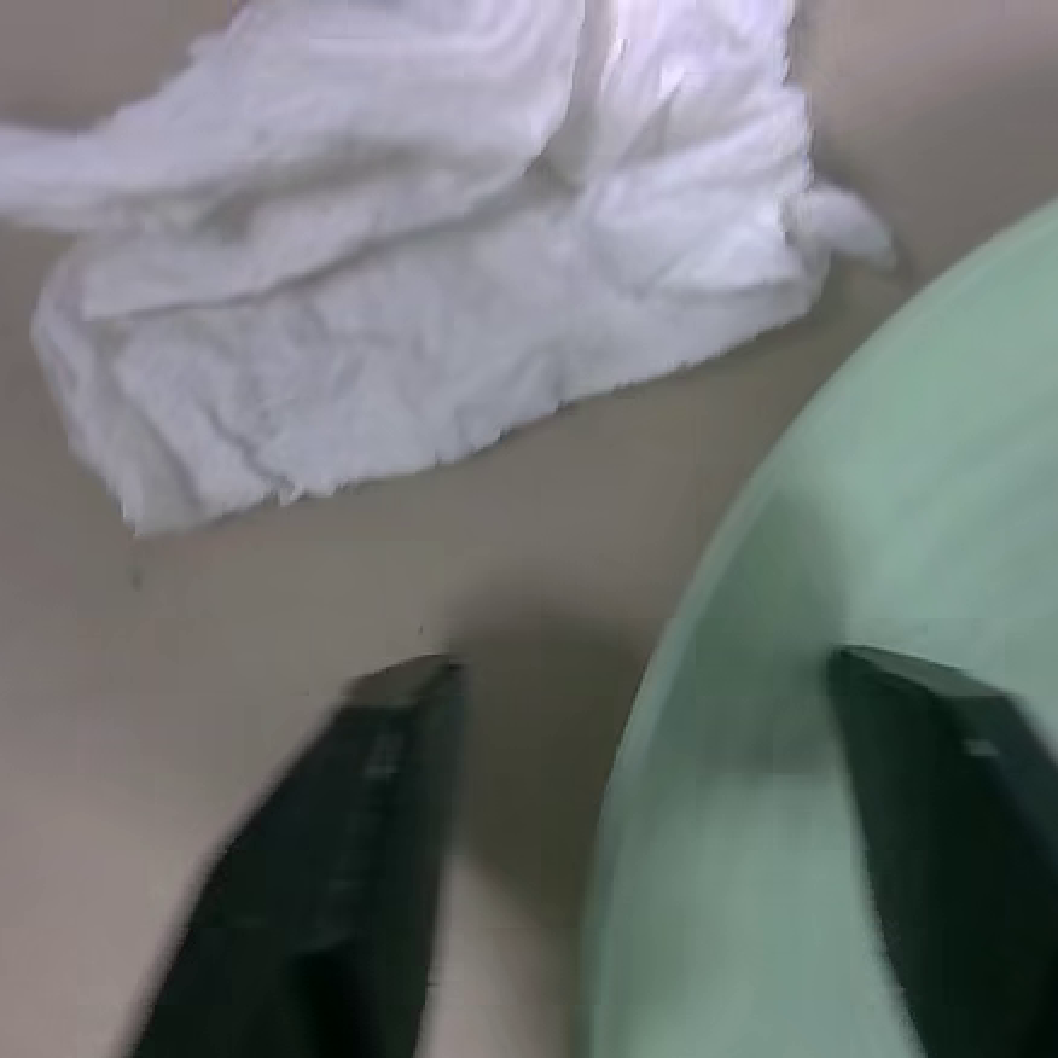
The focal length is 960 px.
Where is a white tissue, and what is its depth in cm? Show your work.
Pixel: (404, 228)
Opposite edges: (43, 355), (786, 59)
Span in the image = √((786 − 43)² + (355 − 59)²) = 800 px
True span ≈ 9.1 cm
Distance = focal length × true span ÷ span in the image = 960 × 9.1 ÷ 800 = 10.9 cm
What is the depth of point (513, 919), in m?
0.10
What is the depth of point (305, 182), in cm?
10.1
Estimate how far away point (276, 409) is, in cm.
10.9
